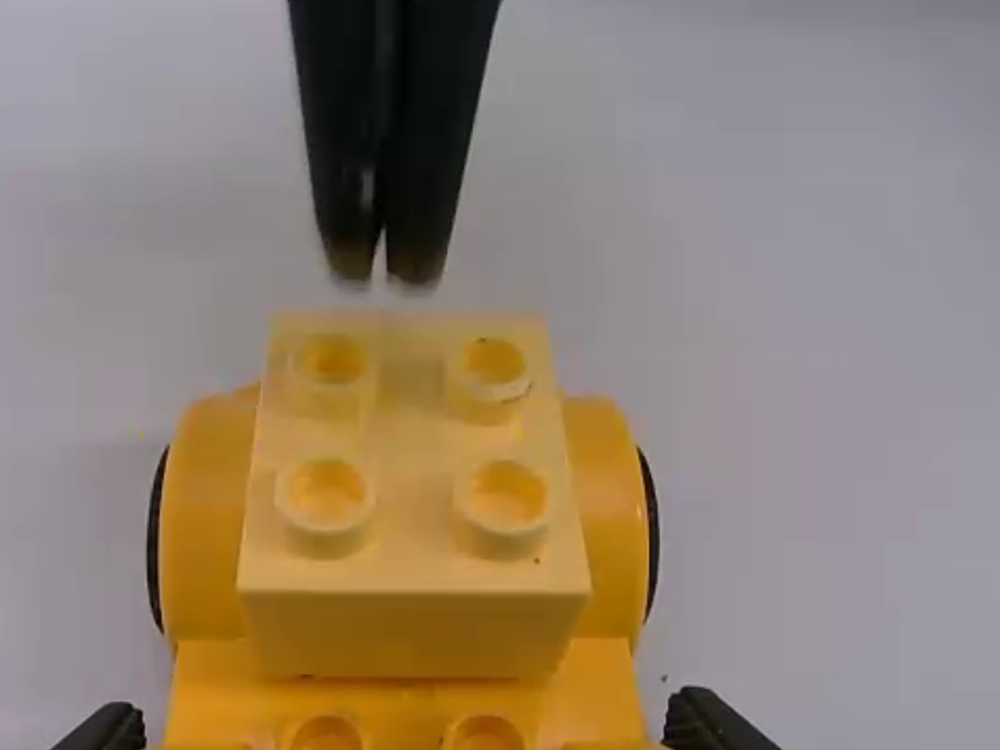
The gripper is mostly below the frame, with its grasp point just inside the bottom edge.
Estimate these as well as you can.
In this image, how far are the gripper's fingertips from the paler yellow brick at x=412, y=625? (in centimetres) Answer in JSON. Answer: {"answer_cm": 2.3}
